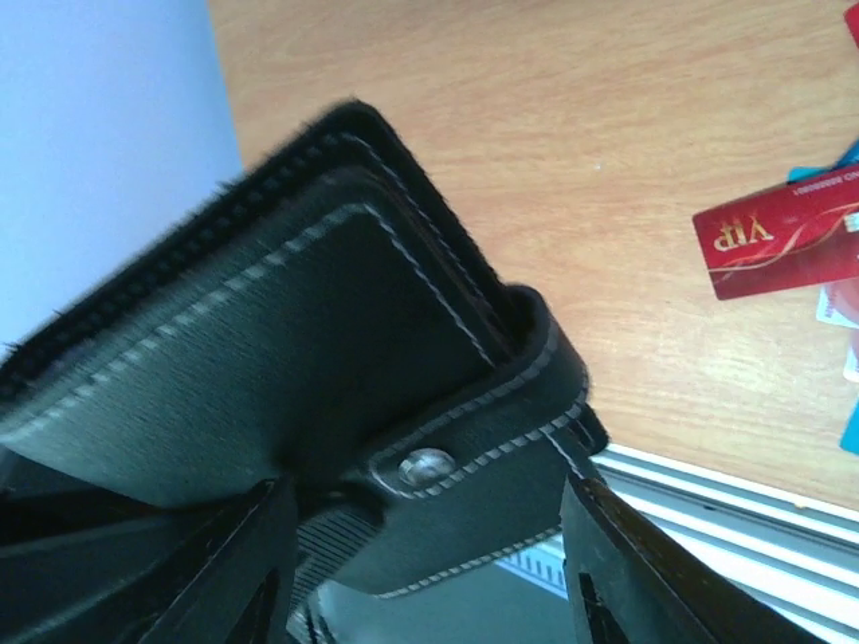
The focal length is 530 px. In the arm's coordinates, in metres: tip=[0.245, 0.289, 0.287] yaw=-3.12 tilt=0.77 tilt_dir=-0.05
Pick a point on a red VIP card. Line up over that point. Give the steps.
Red VIP card: at (788, 235)
Where the gripper would land: (458, 483)
Offset right in the image: about -0.002 m
Offset up in the image: about 0.001 m
Image right, in the arm's axes = (cos(yaw), sin(yaw)) = (cos(-3.12), sin(-3.12)) = (-1.000, -0.022)
Image up, in the arm's axes = (-sin(yaw), cos(yaw)) = (0.022, -1.000)
Move = offset right * image right + offset up * image up = -0.002 * (-1.000, -0.022) + 0.001 * (0.022, -1.000) = (0.002, -0.001) m
New position = tip + move = (0.245, 0.289) + (0.002, -0.001) = (0.247, 0.288) m
Distance to move = sqrt(0.002^2 + (-0.001)^2) = 0.002 m
Lined up already (within 0.02 m)? 0.002 < 0.02, so yes
